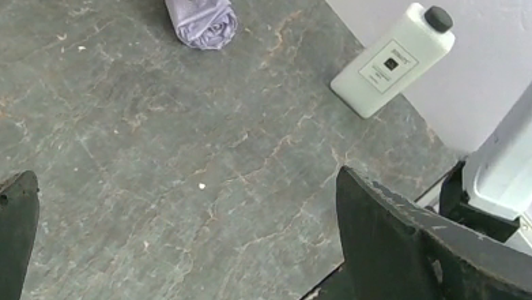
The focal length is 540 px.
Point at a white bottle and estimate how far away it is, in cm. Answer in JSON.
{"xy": [419, 40], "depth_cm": 67.1}
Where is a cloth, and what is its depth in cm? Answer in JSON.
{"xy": [204, 19], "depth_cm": 67.2}
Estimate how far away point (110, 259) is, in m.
0.47
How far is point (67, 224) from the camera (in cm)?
47.2
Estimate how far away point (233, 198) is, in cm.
57.9
